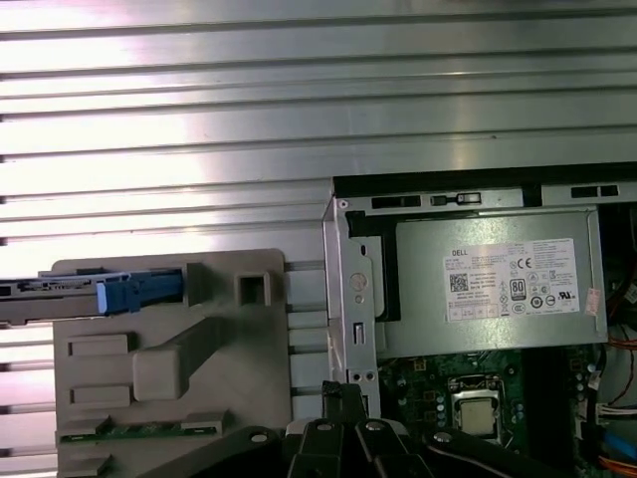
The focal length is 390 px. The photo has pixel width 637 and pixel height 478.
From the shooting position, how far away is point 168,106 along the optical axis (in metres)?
0.38

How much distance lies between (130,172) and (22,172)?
105 mm

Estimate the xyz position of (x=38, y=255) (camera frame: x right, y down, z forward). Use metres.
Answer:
(-0.269, 0.011, 0.374)

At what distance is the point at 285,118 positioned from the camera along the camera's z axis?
0.38m

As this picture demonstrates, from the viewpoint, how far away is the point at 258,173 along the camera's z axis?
0.38m

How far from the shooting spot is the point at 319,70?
38.7 centimetres

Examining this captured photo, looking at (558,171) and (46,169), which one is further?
(46,169)

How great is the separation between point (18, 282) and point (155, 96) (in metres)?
0.23

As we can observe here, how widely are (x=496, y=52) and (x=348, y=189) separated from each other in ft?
0.96

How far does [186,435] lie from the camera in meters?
0.34

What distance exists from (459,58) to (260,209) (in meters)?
0.25

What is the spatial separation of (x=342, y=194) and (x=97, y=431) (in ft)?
1.02

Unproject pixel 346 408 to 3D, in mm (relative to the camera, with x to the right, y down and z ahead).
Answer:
(10, 57, 135)

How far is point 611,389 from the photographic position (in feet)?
1.16

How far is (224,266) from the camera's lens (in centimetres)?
37.3

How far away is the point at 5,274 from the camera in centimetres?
37.2

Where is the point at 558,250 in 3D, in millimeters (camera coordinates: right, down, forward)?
(138, 4, 224)

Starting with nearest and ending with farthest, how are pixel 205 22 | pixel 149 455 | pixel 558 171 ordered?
pixel 558 171 < pixel 149 455 < pixel 205 22

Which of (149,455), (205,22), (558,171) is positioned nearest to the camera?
(558,171)

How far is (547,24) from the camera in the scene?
394mm

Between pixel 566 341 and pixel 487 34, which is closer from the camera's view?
pixel 566 341

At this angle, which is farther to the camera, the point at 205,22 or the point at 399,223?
the point at 205,22

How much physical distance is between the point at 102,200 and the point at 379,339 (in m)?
0.30
